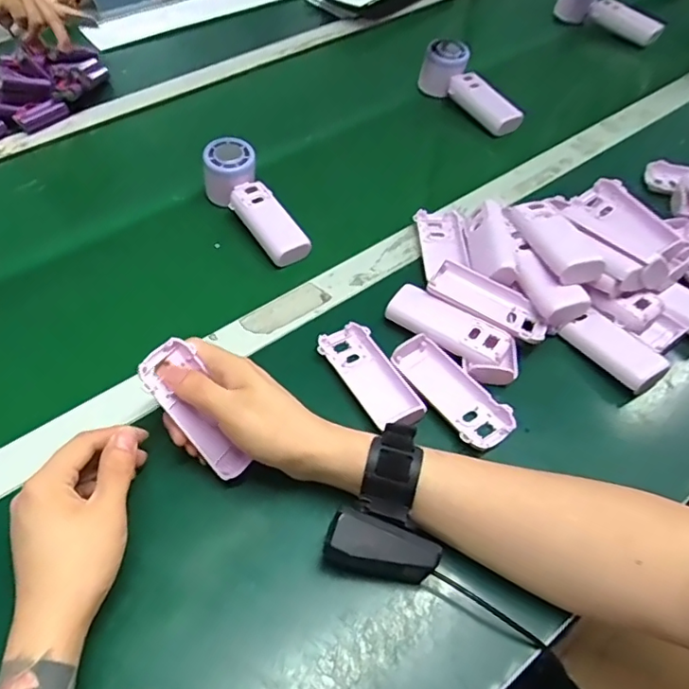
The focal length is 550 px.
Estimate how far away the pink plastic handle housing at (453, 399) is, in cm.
46.4
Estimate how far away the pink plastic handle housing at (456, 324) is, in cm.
49.1
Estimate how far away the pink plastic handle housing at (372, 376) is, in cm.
47.4
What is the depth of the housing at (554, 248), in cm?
51.0
